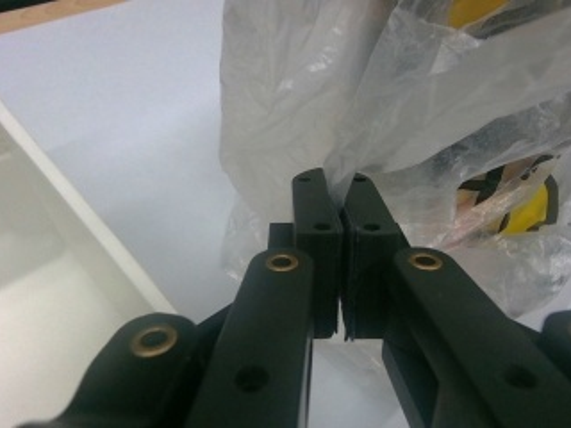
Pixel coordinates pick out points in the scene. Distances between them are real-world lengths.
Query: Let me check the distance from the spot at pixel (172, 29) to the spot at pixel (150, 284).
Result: 27.9 cm
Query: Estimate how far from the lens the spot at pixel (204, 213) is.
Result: 21.9 cm
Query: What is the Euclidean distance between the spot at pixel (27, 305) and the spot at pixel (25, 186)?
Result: 5.5 cm
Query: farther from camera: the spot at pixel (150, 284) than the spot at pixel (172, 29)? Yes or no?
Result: no
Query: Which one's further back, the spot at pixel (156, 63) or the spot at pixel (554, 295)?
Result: the spot at pixel (156, 63)
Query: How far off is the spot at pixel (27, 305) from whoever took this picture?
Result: 17.9 cm
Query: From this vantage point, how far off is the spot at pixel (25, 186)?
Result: 17.0 cm
